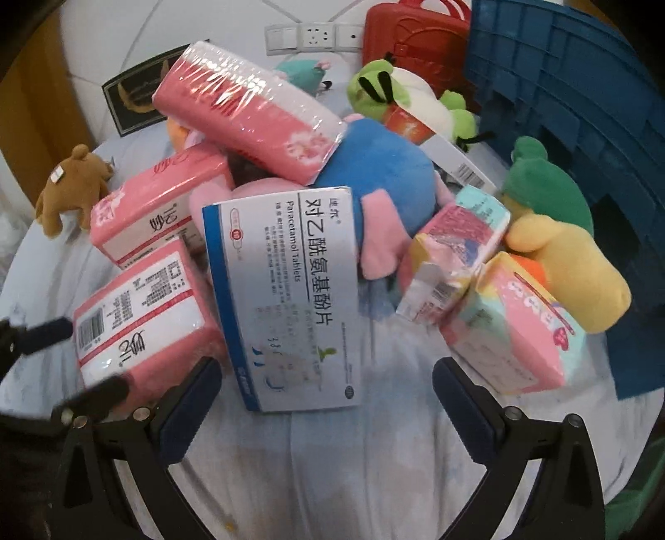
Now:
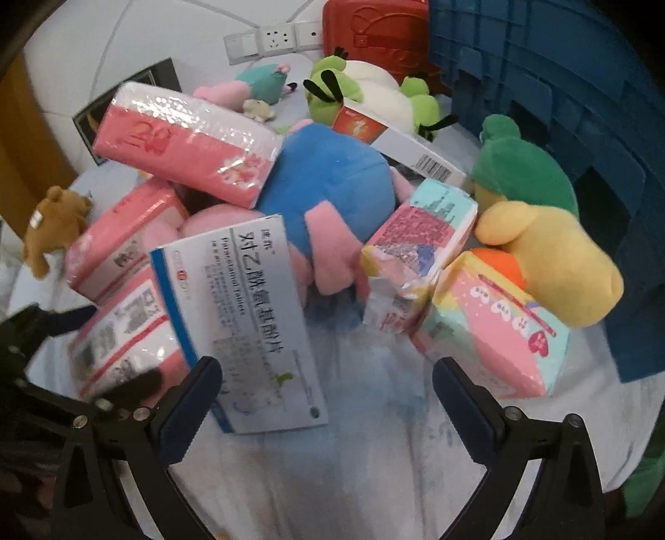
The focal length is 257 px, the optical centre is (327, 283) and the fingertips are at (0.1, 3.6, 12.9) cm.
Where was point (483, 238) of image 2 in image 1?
[512, 245]
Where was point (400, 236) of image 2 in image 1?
[449, 229]
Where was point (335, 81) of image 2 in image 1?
[389, 83]
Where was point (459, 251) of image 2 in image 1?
[495, 252]
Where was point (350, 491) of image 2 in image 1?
[373, 478]
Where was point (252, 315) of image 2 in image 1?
[307, 282]
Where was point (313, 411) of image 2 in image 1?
[347, 391]
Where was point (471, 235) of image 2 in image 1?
[502, 240]
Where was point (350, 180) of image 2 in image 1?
[404, 174]
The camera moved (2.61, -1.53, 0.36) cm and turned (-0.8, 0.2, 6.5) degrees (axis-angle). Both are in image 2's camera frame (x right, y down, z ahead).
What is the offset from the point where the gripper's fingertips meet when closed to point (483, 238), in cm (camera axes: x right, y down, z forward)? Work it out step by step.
Match in image 1: (512, 245)
Lens distortion: too large to triangulate
Depth by eye ≈ 13.9 cm
Right of the camera ≈ 9.8 cm
Down from the camera ≈ -2.8 cm
Offset = (right, down, depth) − fingertips = (9.8, -2.8, 13.9) − (0.1, 3.6, 12.9) = (9.7, -6.4, 1.0) cm
Is that point where the fingertips would close? no
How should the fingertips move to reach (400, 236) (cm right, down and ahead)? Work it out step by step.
Match in image 1: (449, 229)
Lens distortion: too large to triangulate
Depth by eye ≈ 12.5 cm
Right of the camera ≈ 3.7 cm
Down from the camera ≈ -2.3 cm
Offset = (right, down, depth) − fingertips = (3.7, -2.3, 12.5) − (0.1, 3.6, 12.9) = (3.6, -5.9, -0.4) cm
Is that point where the fingertips would close? no
